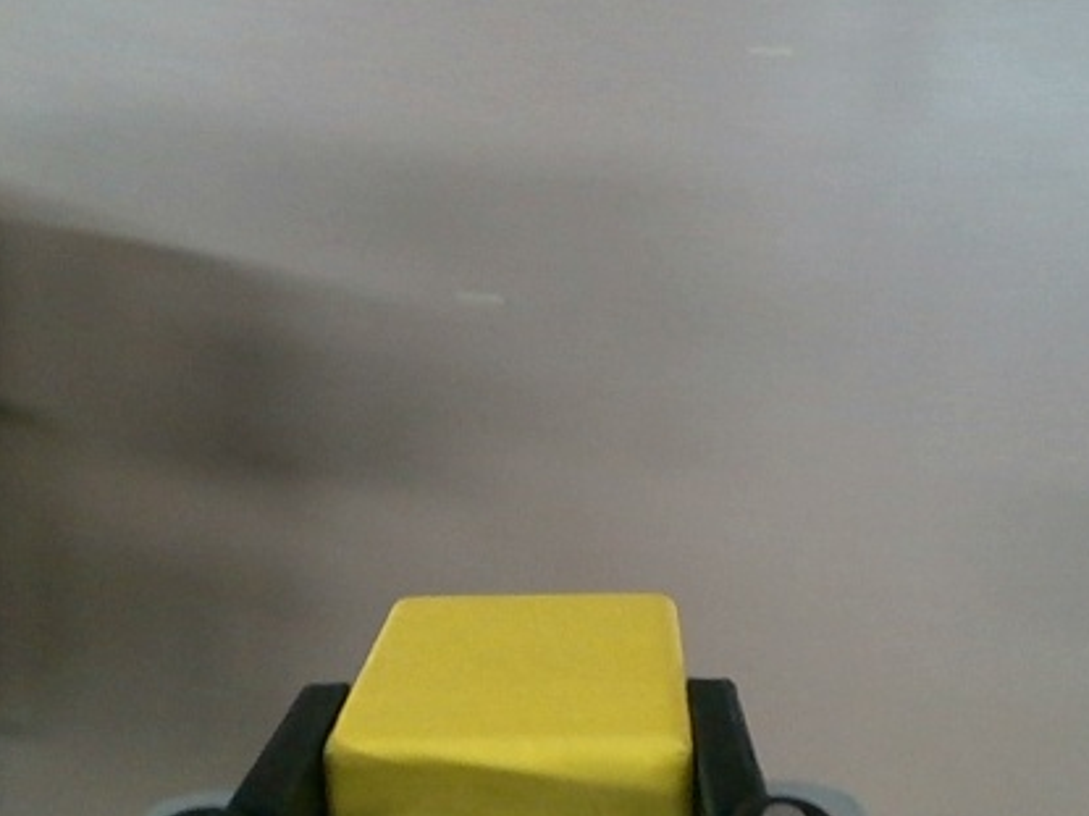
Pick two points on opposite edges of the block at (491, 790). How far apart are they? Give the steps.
True span ≈ 4.7 cm
Edge pixels: (329, 793), (691, 787)
Span in the image = √((691 − 329)² + (793 − 787)²) = 362 px
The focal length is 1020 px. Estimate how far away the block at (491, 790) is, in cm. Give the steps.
Depth = focal length × true span ÷ span in the image = 1020 × 4.7 ÷ 362 = 13.2 cm
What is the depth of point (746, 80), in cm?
39.3
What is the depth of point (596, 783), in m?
0.129
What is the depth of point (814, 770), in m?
0.450
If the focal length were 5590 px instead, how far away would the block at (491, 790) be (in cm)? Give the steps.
Depth = focal length × true span ÷ span in the image = 5590 × 4.7 ÷ 362 = 72.6 cm
